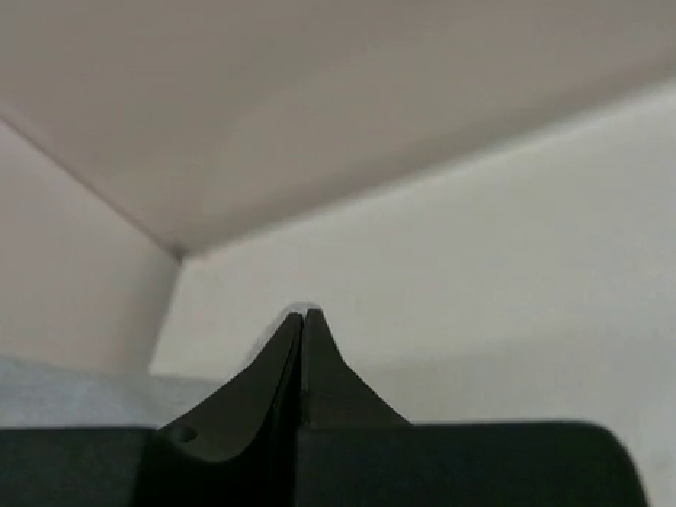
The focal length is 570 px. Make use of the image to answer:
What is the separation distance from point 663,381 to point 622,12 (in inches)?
16.00

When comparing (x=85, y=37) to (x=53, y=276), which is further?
(x=53, y=276)

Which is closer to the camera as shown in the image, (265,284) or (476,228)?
(476,228)

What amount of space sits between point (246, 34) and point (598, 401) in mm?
577

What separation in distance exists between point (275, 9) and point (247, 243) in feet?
1.55

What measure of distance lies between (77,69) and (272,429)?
0.83m

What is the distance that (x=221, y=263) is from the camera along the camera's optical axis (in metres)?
1.06

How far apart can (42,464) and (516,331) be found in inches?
25.81

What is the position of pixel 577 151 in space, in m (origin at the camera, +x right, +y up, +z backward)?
(0.310, 0.132, -0.745)

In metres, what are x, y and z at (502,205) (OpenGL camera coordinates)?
(0.218, 0.064, -0.765)

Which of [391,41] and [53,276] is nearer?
[391,41]

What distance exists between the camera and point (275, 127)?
82.9cm

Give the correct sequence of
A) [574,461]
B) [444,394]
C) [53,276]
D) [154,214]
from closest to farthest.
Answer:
[574,461] < [444,394] < [53,276] < [154,214]

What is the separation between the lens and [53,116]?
33.79 inches

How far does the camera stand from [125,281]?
1068 millimetres

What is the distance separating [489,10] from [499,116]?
0.522 feet

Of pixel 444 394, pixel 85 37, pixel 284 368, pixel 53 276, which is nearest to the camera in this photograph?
pixel 284 368

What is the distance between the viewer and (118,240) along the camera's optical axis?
1.08m

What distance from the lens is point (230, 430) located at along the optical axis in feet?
0.25

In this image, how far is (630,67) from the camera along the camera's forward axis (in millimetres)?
700

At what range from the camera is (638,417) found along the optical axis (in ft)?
1.73

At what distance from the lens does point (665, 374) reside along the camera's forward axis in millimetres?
537

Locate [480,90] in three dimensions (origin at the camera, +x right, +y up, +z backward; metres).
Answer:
(0.185, 0.212, -0.745)
